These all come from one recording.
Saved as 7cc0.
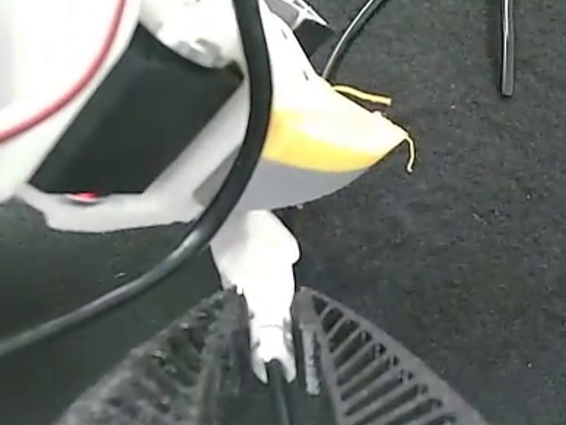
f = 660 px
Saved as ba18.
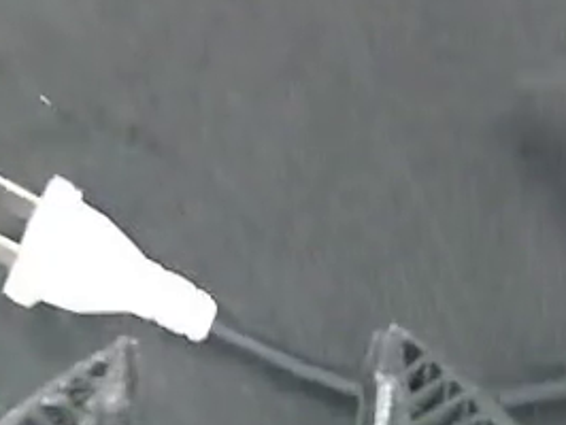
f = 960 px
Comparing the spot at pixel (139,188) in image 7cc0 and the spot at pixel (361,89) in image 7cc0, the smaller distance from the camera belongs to the spot at pixel (139,188) in image 7cc0.
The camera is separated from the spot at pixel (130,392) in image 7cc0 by ten centimetres.
